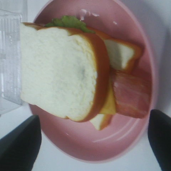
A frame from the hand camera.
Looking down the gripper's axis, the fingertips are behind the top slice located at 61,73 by 7.8 centimetres.
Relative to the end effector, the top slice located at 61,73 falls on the left.
